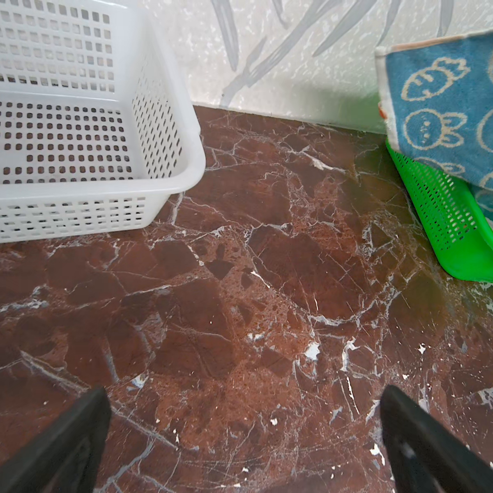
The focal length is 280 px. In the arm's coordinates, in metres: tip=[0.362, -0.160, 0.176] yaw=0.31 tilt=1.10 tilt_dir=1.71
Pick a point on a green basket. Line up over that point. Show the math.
Green basket: pixel (474, 255)
Spot straight below the gripper: (175, 433)
Offset right in the picture ≈ 0.373 m
Offset up in the picture ≈ 0.192 m
Picture right, in the arm's axes = (cos(yaw), sin(yaw)) = (cos(0.31), sin(0.31)) = (0.952, 0.305)
Picture up, in the arm's axes = (-sin(yaw), cos(yaw)) = (-0.305, 0.952)
Move = offset right · picture right + offset up · picture up = 0.373 · (0.952, 0.305) + 0.192 · (-0.305, 0.952) = (0.297, 0.297) m
New position = tip + move = (0.362, -0.160) + (0.297, 0.297) = (0.659, 0.137) m
Length of the move = √(0.297² + 0.297²) = 0.420 m
Lined up before moving (within 0.02 m)? 0.420 ≥ 0.02, so no
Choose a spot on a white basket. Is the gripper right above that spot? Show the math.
White basket: pixel (25, 127)
Spot straight below the gripper: (175, 433)
Offset right in the picture ≈ -0.200 m
Offset up in the picture ≈ 0.265 m
Picture right, in the arm's axes = (cos(yaw), sin(yaw)) = (cos(0.31), sin(0.31)) = (0.952, 0.305)
Picture up, in the arm's axes = (-sin(yaw), cos(yaw)) = (-0.305, 0.952)
Move = offset right · picture right + offset up · picture up = -0.200 · (0.952, 0.305) + 0.265 · (-0.305, 0.952) = (-0.271, 0.191) m
New position = tip + move = (0.362, -0.160) + (-0.271, 0.191) = (0.091, 0.031) m
Length of the move = √((-0.271)² + 0.191²) = 0.332 m
Lined up (within 0.02 m)? 0.332 ≥ 0.02, so no
